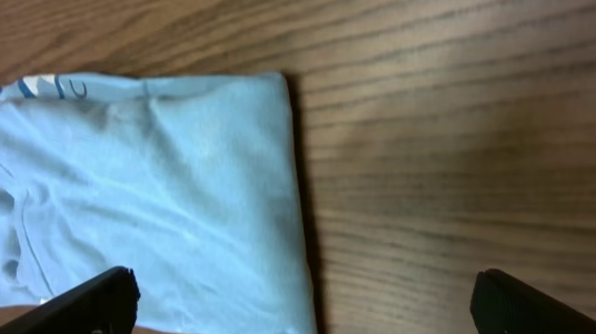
> Is the point at x=246, y=1 located more distant from the camera compared to the point at x=327, y=304?
nope
> distance from camera to the point at x=401, y=141? I need it in centimeters. Digits only.
16.9
> Answer this for the image: the point at x=572, y=71 closer to the camera than the point at x=377, y=172?
yep
> Range to the point at x=415, y=36? I need it in centimeters. Digits only.
15.5
> From where this photo was taken, how far away is the point at x=390, y=47? I need it in centimeters. Digits only.
16.0
